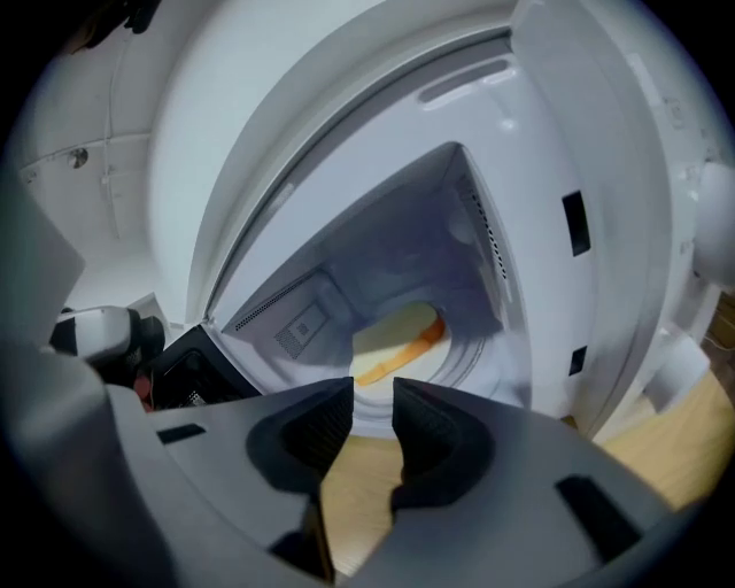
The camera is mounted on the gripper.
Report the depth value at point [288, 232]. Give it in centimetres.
8.0 centimetres
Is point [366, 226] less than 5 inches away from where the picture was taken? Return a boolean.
false
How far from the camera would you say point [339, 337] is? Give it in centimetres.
37.1 centimetres
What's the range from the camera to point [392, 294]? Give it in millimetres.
392 millimetres
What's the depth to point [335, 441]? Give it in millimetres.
81 millimetres
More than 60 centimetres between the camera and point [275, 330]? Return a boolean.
false
